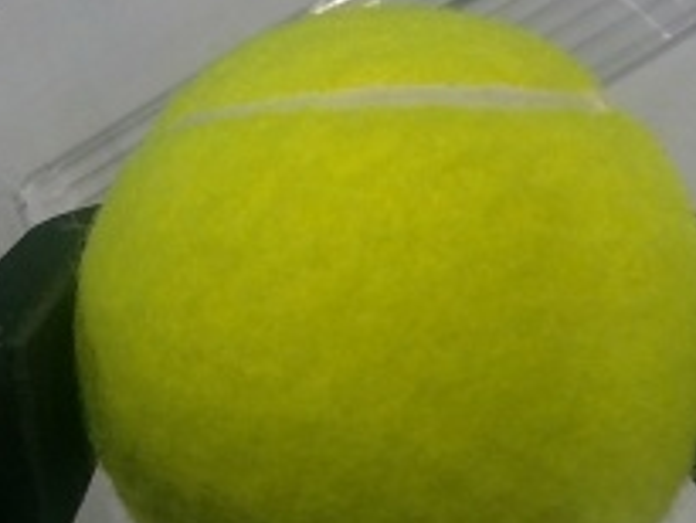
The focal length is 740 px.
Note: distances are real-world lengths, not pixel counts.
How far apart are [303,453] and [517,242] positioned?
25mm

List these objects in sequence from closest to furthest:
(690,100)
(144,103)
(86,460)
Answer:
(86,460), (690,100), (144,103)

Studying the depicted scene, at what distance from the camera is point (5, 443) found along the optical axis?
0.235ft

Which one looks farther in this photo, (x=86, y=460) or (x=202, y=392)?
(x=86, y=460)

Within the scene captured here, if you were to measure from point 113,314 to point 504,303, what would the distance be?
0.117 feet

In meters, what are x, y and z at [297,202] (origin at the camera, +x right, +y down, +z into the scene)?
(-0.004, -0.005, 0.061)

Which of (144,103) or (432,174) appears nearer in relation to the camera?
(432,174)

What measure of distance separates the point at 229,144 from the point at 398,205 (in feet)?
0.06

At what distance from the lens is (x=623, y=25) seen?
0.799ft

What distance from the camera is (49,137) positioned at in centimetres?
28.1

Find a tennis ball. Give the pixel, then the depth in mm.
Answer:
[398, 327], 59 mm

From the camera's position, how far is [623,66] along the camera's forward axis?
0.24m

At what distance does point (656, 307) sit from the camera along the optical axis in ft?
0.22

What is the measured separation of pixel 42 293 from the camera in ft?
0.26

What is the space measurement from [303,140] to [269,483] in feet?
0.10

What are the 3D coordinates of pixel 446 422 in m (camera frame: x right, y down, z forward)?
(0.008, 0.013, 0.060)

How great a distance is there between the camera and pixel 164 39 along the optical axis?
0.28 metres

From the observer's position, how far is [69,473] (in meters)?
0.08
